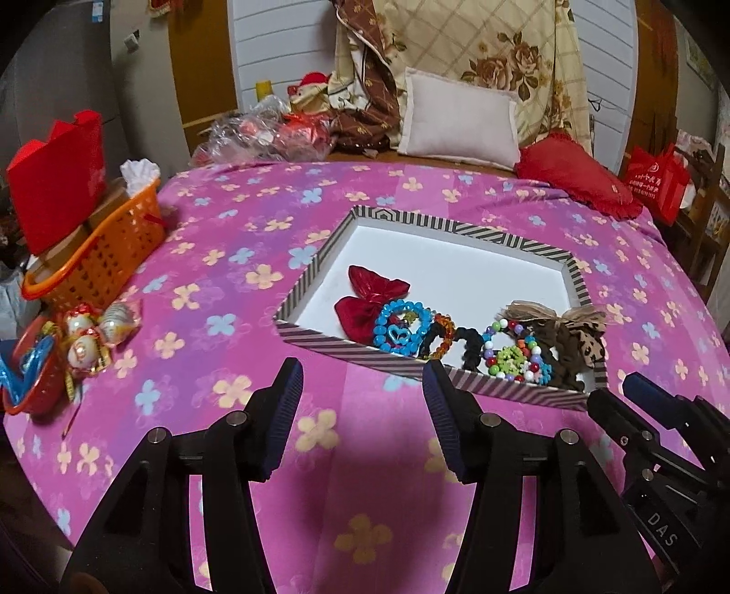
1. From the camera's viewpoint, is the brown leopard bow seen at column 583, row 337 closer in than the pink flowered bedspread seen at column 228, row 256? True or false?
True
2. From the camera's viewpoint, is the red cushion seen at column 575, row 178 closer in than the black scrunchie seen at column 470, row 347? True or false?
False
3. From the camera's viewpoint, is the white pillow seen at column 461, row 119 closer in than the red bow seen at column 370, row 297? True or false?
False
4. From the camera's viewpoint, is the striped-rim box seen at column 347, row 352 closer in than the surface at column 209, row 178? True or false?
True
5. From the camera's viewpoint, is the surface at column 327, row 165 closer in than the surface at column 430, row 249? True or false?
False
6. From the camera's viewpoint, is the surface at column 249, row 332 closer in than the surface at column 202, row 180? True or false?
True
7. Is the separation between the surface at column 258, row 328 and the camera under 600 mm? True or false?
True
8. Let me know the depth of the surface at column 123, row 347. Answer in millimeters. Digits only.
267
